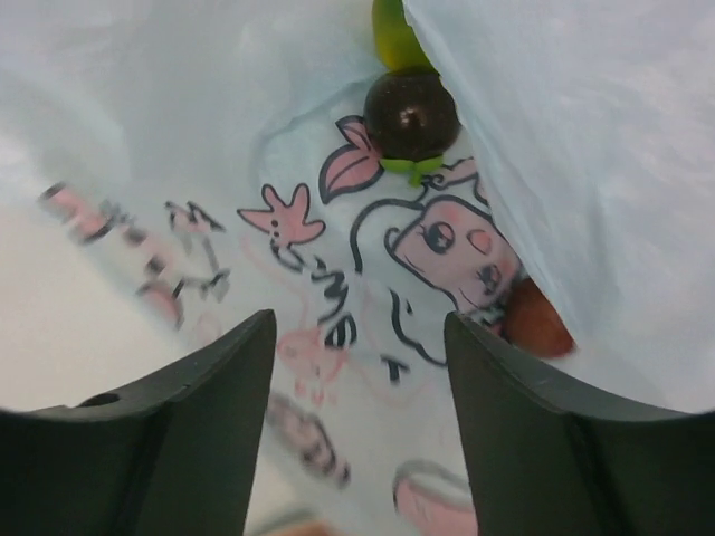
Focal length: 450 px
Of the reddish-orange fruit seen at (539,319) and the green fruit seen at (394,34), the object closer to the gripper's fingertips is the reddish-orange fruit.
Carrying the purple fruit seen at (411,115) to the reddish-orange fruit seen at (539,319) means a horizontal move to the right in the frame.
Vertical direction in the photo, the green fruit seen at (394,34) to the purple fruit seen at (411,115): down.
